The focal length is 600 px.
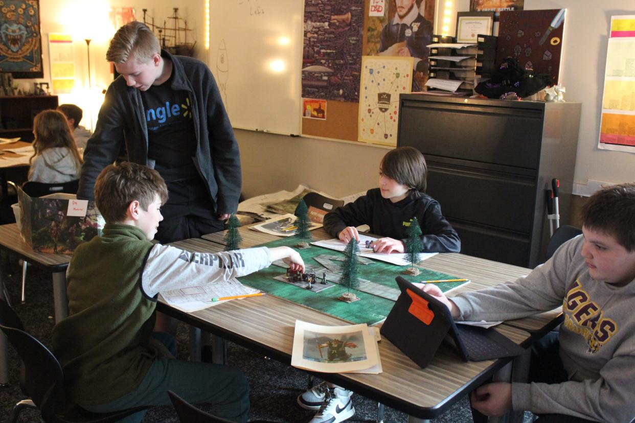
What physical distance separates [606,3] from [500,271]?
1907 mm

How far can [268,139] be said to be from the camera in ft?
17.5

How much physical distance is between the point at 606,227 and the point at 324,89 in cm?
346

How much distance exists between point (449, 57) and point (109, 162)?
202 centimetres

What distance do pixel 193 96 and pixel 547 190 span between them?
1.86 metres

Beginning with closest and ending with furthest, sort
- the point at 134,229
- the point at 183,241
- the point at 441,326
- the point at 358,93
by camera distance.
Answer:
the point at 441,326 → the point at 134,229 → the point at 183,241 → the point at 358,93

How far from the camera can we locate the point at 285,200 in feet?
16.4

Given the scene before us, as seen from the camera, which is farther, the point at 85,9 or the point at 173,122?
the point at 85,9

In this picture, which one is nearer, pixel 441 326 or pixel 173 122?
pixel 441 326

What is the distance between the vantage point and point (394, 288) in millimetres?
1954

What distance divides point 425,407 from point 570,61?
2.75 meters

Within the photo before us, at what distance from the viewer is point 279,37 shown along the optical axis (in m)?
5.00

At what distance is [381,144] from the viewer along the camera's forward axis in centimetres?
439

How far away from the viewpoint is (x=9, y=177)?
4.68 meters

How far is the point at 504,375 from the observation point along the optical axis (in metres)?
1.64

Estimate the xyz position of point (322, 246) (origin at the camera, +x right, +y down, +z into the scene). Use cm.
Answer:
(2, 14, 243)

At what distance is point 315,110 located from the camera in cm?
485

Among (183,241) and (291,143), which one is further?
(291,143)

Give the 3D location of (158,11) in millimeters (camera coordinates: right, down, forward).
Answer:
(-1605, -2018, 6066)

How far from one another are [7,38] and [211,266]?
5.78 meters

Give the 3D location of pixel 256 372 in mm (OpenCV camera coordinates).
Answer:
(-290, 766, 2859)

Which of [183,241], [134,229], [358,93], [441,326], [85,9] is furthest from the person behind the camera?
[85,9]

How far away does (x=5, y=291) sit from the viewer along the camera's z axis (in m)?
2.64
